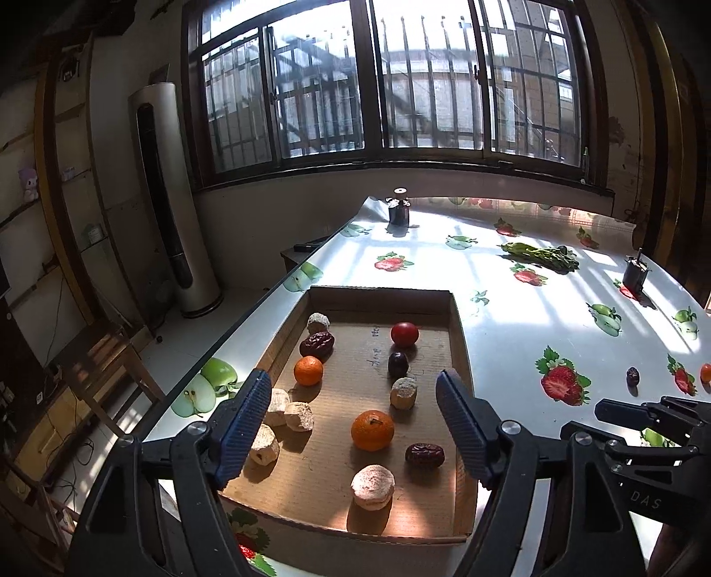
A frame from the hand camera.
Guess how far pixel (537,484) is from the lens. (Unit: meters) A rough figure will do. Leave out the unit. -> 0.15
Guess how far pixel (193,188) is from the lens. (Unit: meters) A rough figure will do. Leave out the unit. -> 1.64
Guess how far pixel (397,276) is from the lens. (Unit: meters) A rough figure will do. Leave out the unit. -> 0.46
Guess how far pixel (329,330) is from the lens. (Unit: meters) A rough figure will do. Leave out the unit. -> 0.35
